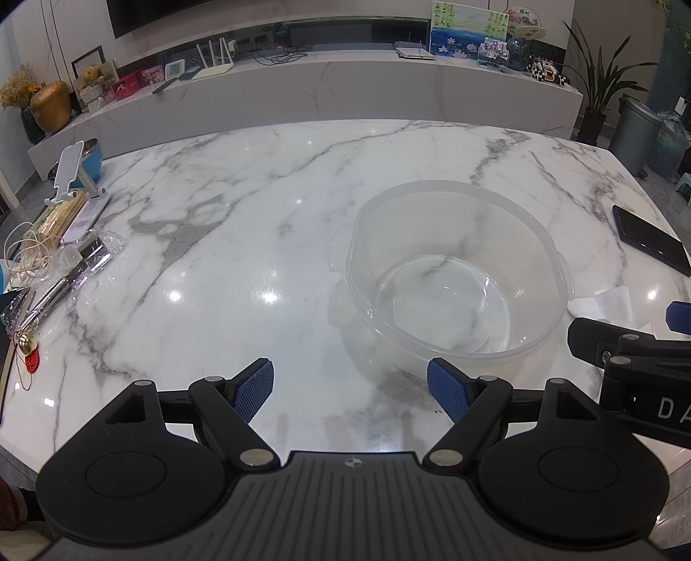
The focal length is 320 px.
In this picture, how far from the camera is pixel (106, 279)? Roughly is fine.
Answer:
Pixel (106, 279) appears at a camera distance of 12 inches.
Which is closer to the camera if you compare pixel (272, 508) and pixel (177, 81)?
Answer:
Weighing pixel (272, 508) against pixel (177, 81) for camera distance, the nearer is pixel (272, 508).
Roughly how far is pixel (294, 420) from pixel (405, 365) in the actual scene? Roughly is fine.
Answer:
Taking depth into account, pixel (294, 420) and pixel (405, 365) are 4 inches apart.
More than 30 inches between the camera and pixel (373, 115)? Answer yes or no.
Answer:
Yes
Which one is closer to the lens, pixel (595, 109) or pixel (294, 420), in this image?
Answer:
The nearer to the camera, of pixel (595, 109) and pixel (294, 420), is pixel (294, 420).
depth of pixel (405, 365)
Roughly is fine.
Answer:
The depth of pixel (405, 365) is 10 inches.
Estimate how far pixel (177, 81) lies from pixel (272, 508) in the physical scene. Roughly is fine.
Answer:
As the crow flies, pixel (272, 508) to pixel (177, 81) is 72 inches.
